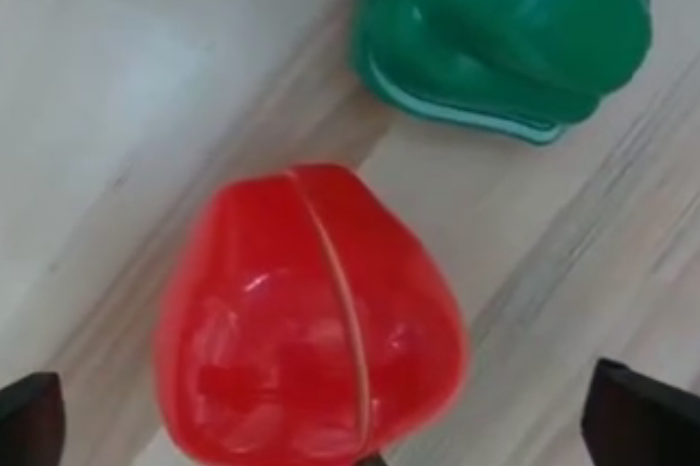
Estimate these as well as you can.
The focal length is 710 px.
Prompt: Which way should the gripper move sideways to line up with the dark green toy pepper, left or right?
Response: right

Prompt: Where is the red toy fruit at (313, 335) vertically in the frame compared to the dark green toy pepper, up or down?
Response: down

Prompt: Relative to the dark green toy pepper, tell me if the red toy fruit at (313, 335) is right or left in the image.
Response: left

